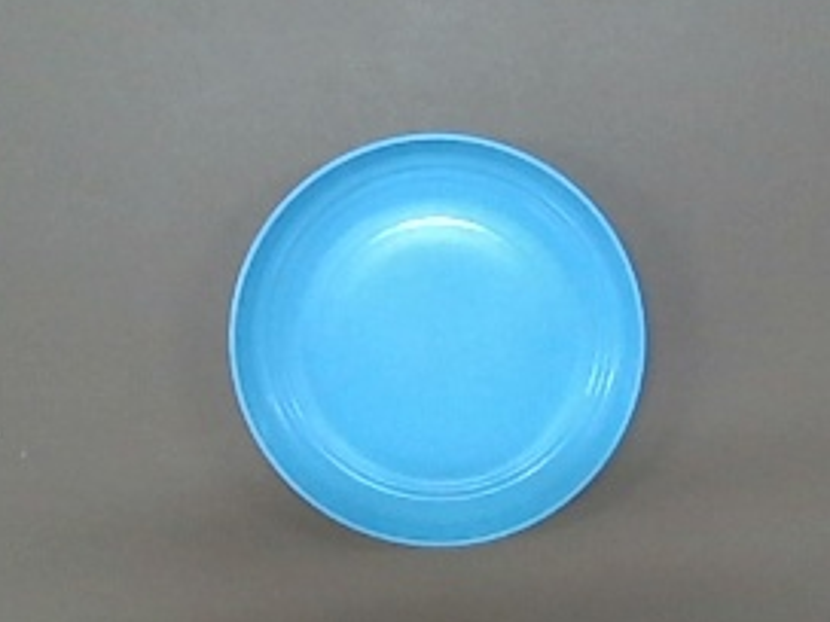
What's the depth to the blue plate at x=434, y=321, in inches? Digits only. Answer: 22.8
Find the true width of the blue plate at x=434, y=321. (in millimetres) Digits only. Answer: 197
